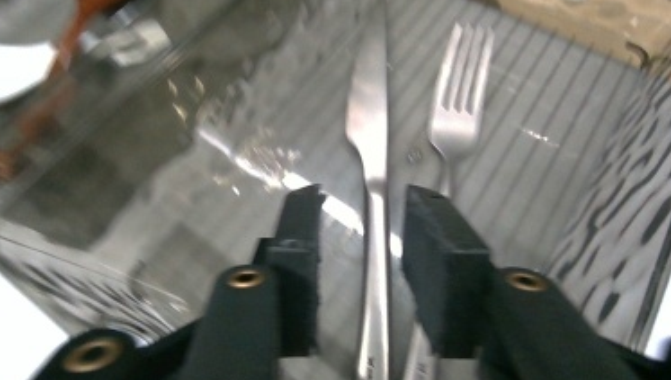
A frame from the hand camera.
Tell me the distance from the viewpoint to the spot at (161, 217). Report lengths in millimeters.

181 mm

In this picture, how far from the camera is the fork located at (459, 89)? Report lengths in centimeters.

20.6 cm

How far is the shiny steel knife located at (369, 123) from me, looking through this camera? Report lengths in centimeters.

19.5 cm

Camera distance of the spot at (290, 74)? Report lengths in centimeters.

21.2 cm

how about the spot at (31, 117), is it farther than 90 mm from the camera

yes

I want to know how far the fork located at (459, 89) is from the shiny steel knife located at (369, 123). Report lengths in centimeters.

5.3 cm

